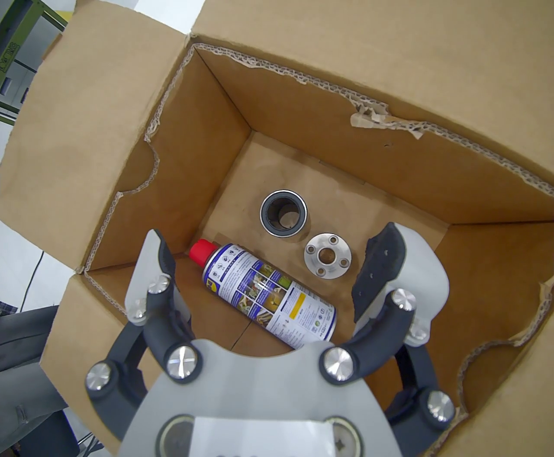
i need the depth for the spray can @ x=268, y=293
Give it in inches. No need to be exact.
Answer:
around 9 inches
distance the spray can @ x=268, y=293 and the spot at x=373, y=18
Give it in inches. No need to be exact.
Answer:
around 10 inches
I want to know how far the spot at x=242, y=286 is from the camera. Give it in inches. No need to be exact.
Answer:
around 9 inches
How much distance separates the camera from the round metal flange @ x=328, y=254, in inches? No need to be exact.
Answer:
around 10 inches
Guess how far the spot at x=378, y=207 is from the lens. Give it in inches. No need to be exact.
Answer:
around 10 inches
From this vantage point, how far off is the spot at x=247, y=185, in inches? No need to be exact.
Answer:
around 12 inches
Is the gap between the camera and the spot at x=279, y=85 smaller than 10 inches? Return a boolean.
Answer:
true
